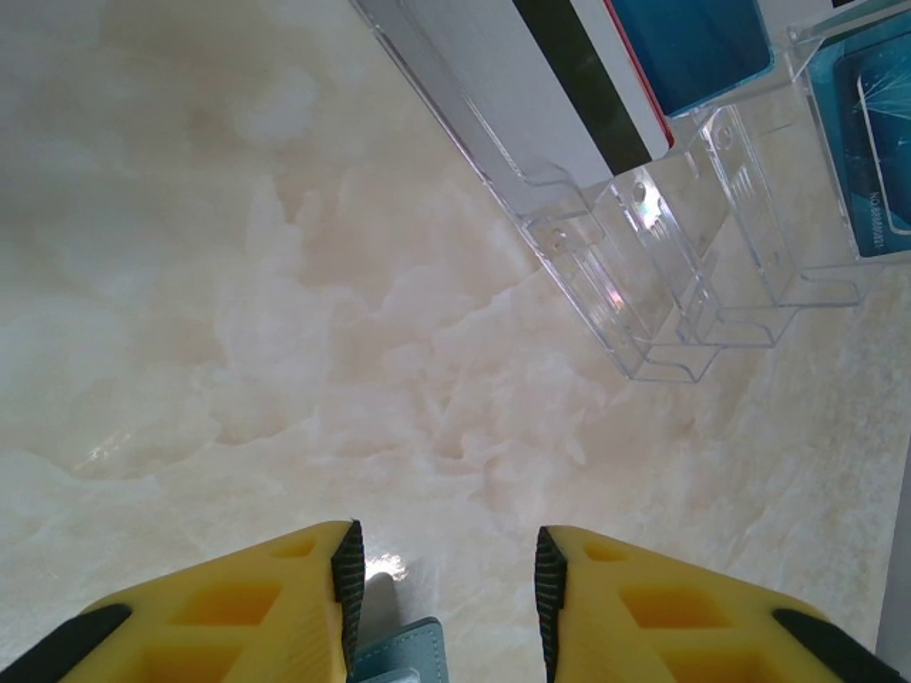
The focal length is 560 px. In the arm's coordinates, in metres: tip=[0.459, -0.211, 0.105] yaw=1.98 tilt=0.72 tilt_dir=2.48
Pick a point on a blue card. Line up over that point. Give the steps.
Blue card: at (698, 50)
Going straight down, the gripper lands at: (269, 432)
Offset right in the picture ≈ 0.099 m
Offset up in the picture ≈ 0.107 m
Picture right, in the arm's axes = (cos(yaw), sin(yaw)) = (cos(1.98), sin(1.98)) = (-0.398, 0.917)
Picture up, in the arm's axes = (-sin(yaw), cos(yaw)) = (-0.917, -0.398)
Move = offset right × picture right + offset up × picture up = 0.099 × (-0.398, 0.917) + 0.107 × (-0.917, -0.398) = (-0.138, 0.048) m
Target = tip + move = (0.459, -0.211) + (-0.138, 0.048) = (0.321, -0.163) m
Distance to move = √((-0.138)² + 0.048²) = 0.146 m
Lined up before moving (within 0.02 m)? 0.146 ≥ 0.02, so no
